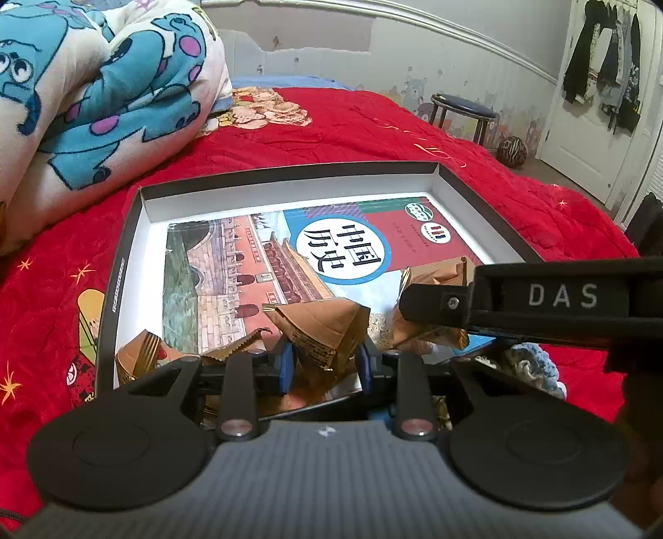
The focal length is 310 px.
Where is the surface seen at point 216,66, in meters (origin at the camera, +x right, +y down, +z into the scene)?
(-0.157, -0.278, 0.352)

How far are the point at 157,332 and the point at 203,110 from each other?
308 mm

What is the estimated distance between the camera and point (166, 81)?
0.283m

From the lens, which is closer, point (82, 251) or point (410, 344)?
point (410, 344)

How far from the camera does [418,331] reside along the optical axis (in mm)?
155

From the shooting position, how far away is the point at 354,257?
0.246 m

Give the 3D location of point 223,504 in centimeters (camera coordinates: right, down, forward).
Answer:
(-1.7, 4.0, 3.7)

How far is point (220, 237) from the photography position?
0.244 metres

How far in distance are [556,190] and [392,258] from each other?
1.248 ft

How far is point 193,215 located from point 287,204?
8.9 cm

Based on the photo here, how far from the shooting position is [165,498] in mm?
36

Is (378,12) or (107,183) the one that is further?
(378,12)

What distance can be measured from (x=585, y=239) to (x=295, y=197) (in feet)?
1.226

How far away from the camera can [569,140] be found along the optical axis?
6.206ft

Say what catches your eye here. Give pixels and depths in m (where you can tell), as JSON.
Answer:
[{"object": "brown triangular snack packet", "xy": [323, 327], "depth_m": 0.133}, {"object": "rolled cartoon blanket", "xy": [83, 95]}, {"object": "stool", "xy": [462, 111], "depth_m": 1.053}, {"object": "history textbook", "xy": [265, 261], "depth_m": 0.232}, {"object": "shallow black box", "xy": [124, 253], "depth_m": 0.189}]

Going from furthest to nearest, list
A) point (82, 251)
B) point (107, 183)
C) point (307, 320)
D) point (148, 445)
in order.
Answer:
point (107, 183), point (82, 251), point (307, 320), point (148, 445)

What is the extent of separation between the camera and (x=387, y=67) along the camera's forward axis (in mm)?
1187

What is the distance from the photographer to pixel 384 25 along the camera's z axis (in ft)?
3.394
